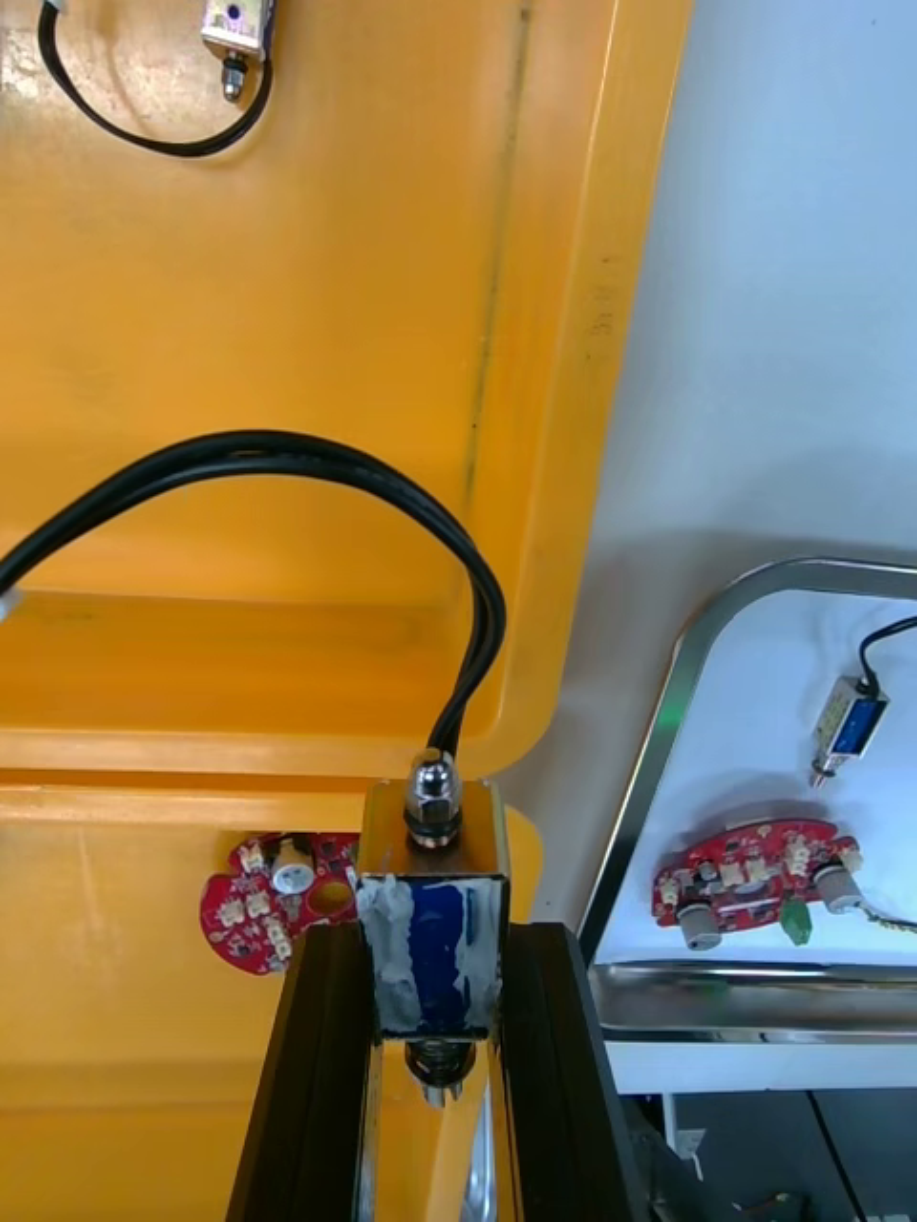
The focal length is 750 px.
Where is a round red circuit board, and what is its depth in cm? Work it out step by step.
Pixel: (749, 875)
Opposite edges: (653, 905), (856, 844)
Span in the image = sqrt((856 - 653)^2 + (905 - 844)^2) = 212 px
Real span: about 9.2 cm
Distance from the camera = focal length * real span / span in the image = 750 * 9.2 / 212 = 32.5 cm
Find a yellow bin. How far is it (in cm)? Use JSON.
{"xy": [453, 249], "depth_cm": 21.1}
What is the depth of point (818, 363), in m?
0.237
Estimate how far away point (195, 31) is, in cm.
18.3
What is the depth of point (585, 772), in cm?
31.1
